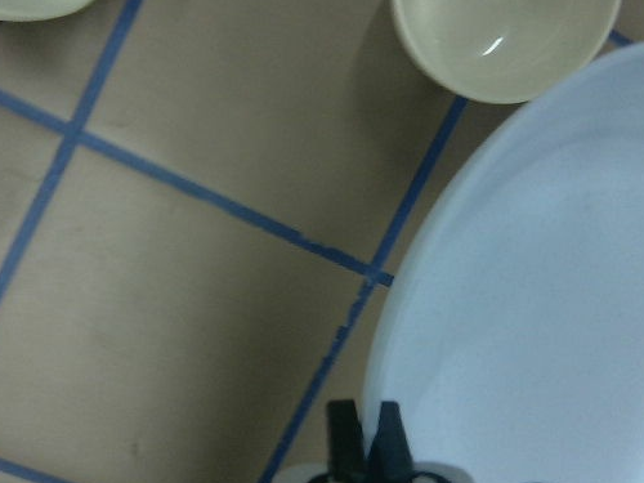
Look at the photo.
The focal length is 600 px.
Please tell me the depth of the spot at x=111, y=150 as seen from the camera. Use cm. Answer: approximately 41 cm
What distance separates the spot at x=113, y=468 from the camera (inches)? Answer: approximately 18 in
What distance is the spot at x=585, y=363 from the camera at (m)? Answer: approximately 0.21 m
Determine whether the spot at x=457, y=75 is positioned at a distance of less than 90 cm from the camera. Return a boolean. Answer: true
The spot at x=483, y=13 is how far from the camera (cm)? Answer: approximately 43 cm
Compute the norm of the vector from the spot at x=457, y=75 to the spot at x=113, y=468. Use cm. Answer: approximately 39 cm
